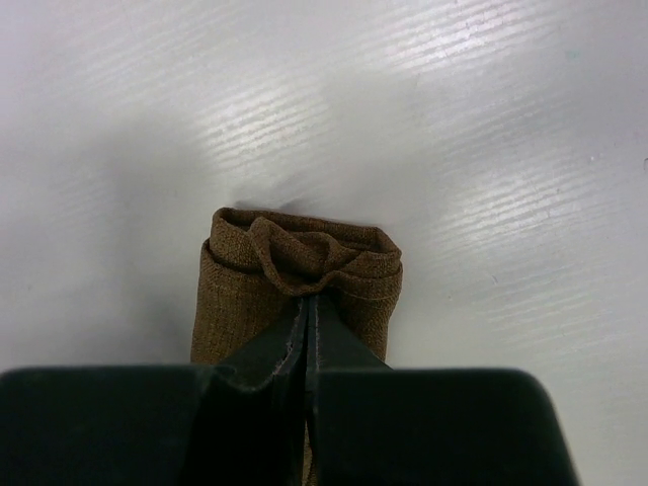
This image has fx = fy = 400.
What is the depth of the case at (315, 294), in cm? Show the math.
True size ≈ 7.0 cm
Opposite edges: (198, 283), (396, 303)
Apparent size = √((396 - 198)² + (303 - 283)²) = 199 px
Depth = focal length × true size / apparent size = 400 × 7.0 / 199 = 14.1 cm
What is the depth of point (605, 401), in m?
0.163
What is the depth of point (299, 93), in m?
0.139
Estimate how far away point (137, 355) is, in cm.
18.3
